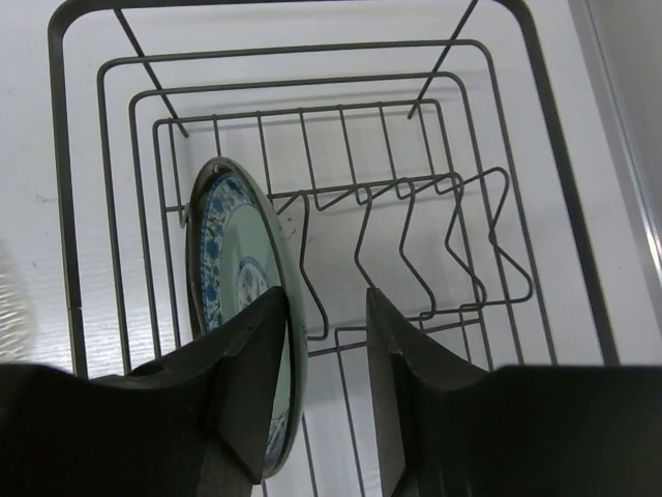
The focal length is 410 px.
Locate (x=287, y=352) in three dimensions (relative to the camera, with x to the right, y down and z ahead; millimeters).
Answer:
(-19, 39, 147)

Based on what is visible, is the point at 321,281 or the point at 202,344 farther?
the point at 321,281

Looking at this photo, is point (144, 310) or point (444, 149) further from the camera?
point (444, 149)

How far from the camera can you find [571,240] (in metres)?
0.34

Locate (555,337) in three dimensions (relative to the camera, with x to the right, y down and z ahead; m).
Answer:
(0.172, 0.073, 0.322)

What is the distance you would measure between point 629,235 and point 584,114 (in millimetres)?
114

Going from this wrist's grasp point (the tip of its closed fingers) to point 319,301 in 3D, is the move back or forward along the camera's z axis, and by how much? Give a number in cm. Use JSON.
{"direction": "forward", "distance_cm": 14.5}

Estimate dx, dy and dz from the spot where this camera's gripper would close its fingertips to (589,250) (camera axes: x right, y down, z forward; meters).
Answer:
(0.137, -0.017, 0.063)

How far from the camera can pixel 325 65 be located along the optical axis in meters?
0.33

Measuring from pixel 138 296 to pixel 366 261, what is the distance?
0.533 ft

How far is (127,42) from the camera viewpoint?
301 millimetres

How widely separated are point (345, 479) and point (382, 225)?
0.601ft

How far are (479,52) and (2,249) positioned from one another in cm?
39.5

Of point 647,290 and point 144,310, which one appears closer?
point 144,310

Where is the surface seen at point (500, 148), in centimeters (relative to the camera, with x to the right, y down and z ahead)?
(13.4, -8.1, 34.0)

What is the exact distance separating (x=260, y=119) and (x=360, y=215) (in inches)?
4.13

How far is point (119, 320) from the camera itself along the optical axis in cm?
26.6

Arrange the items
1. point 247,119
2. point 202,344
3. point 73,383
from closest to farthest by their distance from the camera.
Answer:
point 73,383 < point 202,344 < point 247,119

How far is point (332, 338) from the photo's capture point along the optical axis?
29.2 cm

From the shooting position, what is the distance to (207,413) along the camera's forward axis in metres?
0.07

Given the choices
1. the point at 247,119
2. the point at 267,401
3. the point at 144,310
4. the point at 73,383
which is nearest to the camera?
the point at 73,383

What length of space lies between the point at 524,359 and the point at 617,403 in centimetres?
31.7

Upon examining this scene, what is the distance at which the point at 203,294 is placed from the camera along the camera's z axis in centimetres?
22.8

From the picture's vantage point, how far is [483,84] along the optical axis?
1.137 feet

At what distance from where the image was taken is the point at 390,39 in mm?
339

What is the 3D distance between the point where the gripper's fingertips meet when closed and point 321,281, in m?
0.15

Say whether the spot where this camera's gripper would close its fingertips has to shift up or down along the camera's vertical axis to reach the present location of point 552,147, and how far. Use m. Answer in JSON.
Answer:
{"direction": "up", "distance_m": 0.073}
